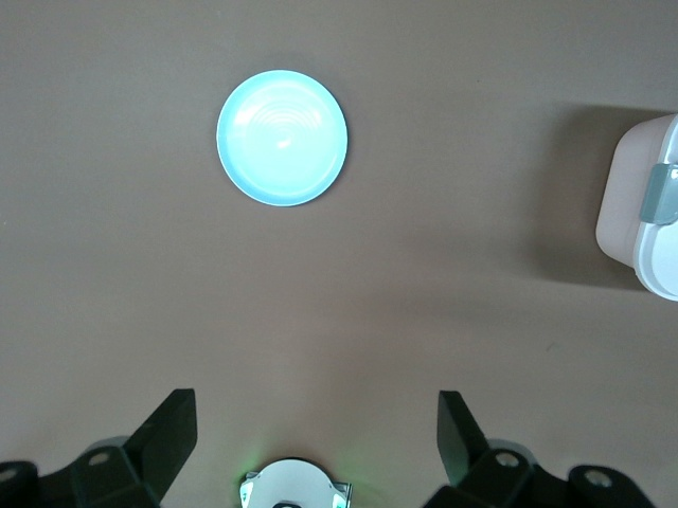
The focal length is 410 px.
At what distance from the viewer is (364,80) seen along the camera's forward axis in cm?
57.2

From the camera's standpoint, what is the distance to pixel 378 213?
2.008ft

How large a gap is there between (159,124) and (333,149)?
25.8cm

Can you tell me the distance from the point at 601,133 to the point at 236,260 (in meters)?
0.561

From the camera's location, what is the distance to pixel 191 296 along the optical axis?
65.4cm

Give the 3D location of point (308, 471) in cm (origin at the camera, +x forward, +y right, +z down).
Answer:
(70.1, -5.8, 36.6)

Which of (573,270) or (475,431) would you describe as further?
(573,270)

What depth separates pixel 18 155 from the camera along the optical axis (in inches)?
24.18

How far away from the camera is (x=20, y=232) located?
641 millimetres

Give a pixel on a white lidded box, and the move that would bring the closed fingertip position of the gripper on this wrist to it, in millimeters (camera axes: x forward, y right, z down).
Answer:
[640, 212], offset (295, 347, -115)

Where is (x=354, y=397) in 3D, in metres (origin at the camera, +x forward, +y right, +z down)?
(0.682, 0.020, 0.231)

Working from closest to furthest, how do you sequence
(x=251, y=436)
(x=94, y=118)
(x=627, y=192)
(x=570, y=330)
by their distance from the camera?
(x=627, y=192)
(x=94, y=118)
(x=570, y=330)
(x=251, y=436)

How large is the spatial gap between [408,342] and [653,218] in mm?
362

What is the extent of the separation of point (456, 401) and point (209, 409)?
0.654 m

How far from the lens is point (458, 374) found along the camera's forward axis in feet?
2.183

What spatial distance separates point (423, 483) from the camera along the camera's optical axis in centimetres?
71.5

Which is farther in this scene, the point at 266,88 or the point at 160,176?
the point at 160,176

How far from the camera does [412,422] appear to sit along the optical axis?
68.8cm

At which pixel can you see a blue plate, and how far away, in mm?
(281, 138), 586 mm
